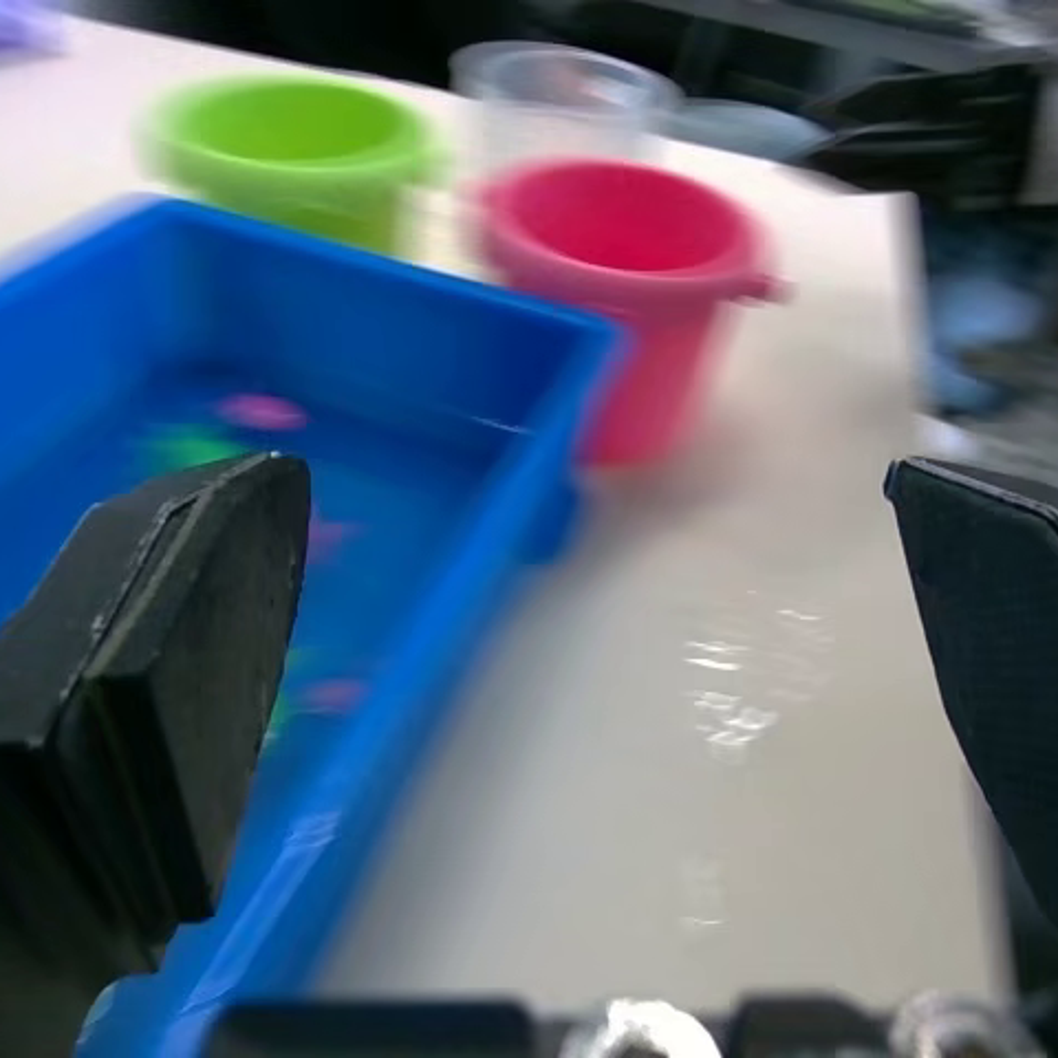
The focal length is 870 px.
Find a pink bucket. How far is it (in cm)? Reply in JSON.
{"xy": [624, 241], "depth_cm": 38.6}
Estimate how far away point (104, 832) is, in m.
0.059
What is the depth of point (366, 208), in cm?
35.3
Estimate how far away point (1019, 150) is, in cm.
38.6
